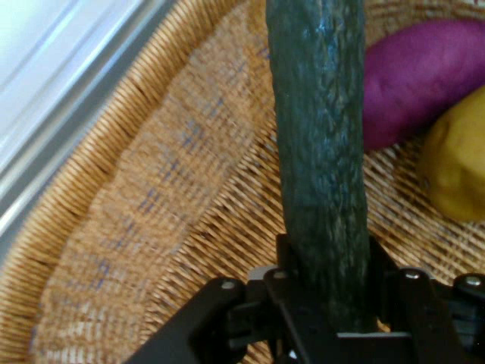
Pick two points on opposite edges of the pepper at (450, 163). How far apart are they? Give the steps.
True size ≈ 5.1 cm
Opposite edges: (450, 109), (450, 218)
Size in pixels = 218 − 109 = 109 px
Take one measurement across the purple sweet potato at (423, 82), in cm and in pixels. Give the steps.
True size ≈ 5.0 cm
Opposite edges: (423, 23), (423, 127)
Size in pixels = 127 − 23 = 104 px
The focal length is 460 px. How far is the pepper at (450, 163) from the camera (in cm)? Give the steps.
Depth = focal length × true size ÷ size in pixels = 460 × 5.1 ÷ 109 = 21.5 cm
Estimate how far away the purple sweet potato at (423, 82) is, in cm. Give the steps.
Depth = focal length × true size ÷ size in pixels = 460 × 5.0 ÷ 104 = 22.1 cm
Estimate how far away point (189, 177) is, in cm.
25.9
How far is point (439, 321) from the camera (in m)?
0.108
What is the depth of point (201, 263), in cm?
26.1
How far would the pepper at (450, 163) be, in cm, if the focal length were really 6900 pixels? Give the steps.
Depth = focal length × true size ÷ size in pixels = 6900 × 5.1 ÷ 109 = 322.8 cm
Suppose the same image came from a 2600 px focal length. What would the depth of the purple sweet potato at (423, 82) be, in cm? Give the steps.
Depth = focal length × true size ÷ size in pixels = 2600 × 5.0 ÷ 104 = 125.0 cm
